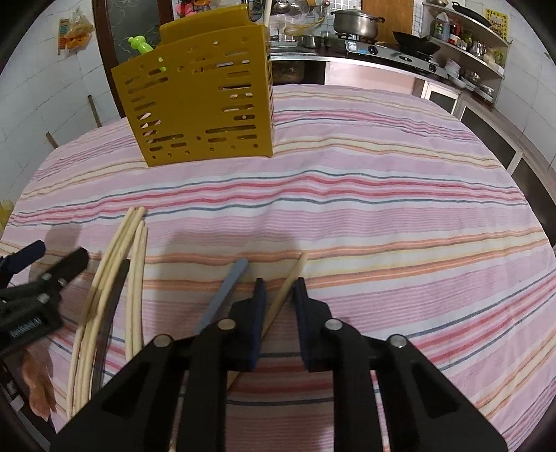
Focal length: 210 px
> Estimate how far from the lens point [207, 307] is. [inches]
Roughly 4.6 in.
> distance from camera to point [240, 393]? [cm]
Around 8.8 cm.
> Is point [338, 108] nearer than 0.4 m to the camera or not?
yep
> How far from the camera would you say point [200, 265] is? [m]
Its depth is about 0.135 m.
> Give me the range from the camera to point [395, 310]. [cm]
Approximately 11.1 cm.
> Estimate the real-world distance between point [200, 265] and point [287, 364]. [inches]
Looks like 3.3 in.
